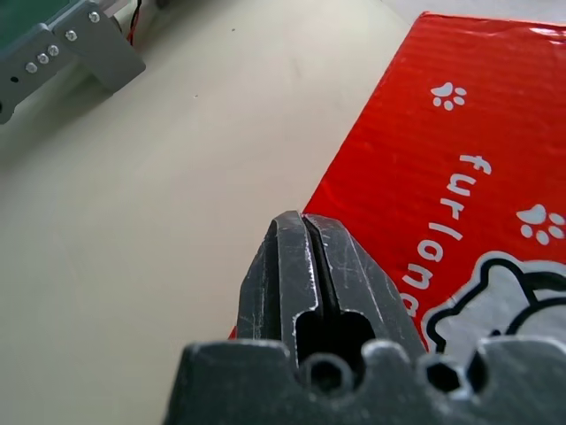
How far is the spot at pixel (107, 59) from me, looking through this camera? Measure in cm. 28.3cm
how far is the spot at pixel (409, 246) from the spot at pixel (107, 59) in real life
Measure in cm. 28.6cm
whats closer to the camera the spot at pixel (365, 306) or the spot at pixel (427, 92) the spot at pixel (365, 306)
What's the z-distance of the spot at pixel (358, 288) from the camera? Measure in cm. 6.7cm
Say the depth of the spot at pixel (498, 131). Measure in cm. 11.6cm
